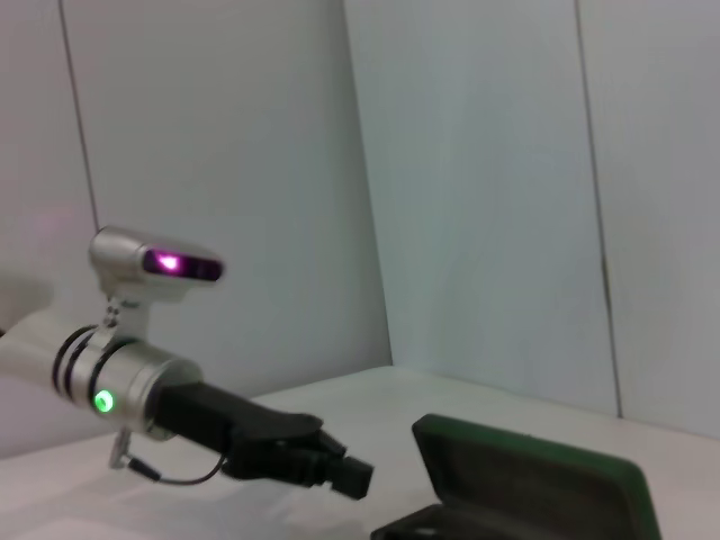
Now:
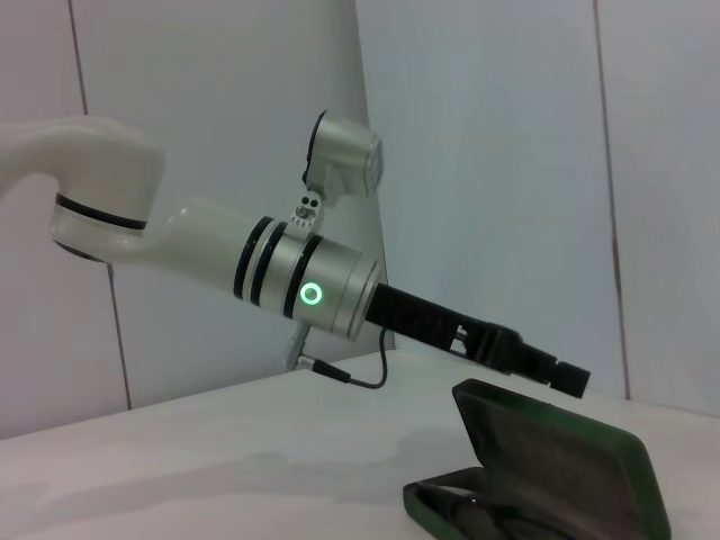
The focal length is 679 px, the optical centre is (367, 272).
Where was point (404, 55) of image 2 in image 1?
[396, 73]
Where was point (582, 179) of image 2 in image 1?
[570, 198]
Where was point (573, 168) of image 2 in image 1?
[561, 186]
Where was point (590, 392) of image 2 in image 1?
[581, 408]
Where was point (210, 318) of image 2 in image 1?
[205, 335]
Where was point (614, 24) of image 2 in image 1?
[600, 45]
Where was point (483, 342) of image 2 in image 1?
moved
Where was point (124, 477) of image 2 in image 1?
[116, 499]
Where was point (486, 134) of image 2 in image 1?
[477, 152]
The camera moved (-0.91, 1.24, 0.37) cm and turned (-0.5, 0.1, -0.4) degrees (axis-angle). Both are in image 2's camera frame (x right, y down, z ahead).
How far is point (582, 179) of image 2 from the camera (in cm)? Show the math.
Same point in image 1: (570, 198)
Lens distortion: small
Without the rotation = (570, 198) rotated by (0.5, -0.1, 0.4) degrees = (569, 193)
Parallax in y = 193 − 179 = 14 px
Pixels from centre = 193 − 272 = -79 px
Depth = (focal length × move down − pixels from centre × move ahead) ÷ parallax = (679 × 1.24 − (-79) × 0.37) ÷ 14 = (841.96 − (-29.23)) ÷ 14 = 871.19 ÷ 14 = 62.2 cm
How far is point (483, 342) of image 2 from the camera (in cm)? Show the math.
Same point in image 1: it moved, so can't triangulate
Depth ≈ 39.8 cm
